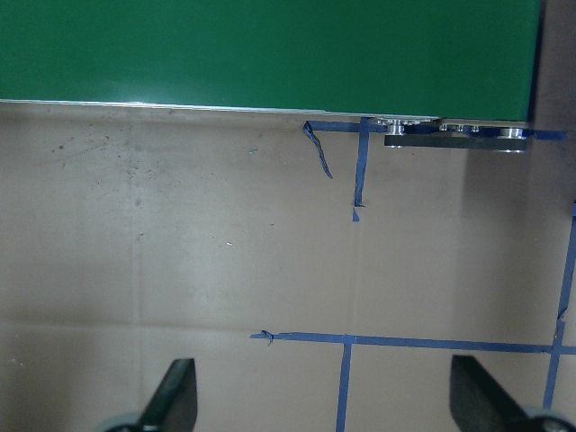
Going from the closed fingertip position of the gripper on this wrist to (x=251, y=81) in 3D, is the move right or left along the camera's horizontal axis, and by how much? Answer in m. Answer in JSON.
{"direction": "left", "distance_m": 0.046}

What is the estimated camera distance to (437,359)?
48.4cm

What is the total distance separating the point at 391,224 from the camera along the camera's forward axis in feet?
1.512

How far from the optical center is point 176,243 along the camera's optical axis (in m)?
0.471

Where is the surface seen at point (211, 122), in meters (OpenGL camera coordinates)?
(-0.084, 0.100, -0.449)

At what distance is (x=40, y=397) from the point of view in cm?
50.5

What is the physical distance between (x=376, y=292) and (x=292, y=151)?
0.605ft

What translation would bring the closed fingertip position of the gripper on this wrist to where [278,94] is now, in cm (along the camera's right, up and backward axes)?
(-2.2, 16.6, -21.3)

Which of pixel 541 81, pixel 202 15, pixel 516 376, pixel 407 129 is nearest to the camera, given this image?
pixel 202 15

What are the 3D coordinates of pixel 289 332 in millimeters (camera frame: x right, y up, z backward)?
(-1, -135, -484)

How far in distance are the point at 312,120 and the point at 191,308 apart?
252 mm

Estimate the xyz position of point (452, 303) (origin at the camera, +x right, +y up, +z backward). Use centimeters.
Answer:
(18.3, -9.9, -47.3)

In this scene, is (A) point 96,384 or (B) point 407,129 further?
(A) point 96,384

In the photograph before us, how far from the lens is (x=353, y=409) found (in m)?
0.496

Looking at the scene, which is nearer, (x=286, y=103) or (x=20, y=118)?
(x=286, y=103)

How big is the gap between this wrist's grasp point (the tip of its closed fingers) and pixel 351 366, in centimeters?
35.4

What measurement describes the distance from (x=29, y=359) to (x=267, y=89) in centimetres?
42.6

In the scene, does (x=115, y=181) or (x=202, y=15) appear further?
(x=115, y=181)

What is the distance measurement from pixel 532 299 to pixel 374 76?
1.019ft

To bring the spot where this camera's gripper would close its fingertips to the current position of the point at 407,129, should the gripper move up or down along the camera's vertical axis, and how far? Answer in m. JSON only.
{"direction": "up", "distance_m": 0.139}

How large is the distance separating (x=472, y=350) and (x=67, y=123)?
519 mm

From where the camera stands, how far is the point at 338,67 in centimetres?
36.9

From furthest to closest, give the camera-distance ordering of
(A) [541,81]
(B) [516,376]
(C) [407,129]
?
(B) [516,376] > (A) [541,81] > (C) [407,129]

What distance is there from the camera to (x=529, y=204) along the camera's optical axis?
45.3cm

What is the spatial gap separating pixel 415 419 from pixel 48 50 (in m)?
0.548

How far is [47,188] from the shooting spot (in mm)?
465

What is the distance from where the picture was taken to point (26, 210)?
0.469m
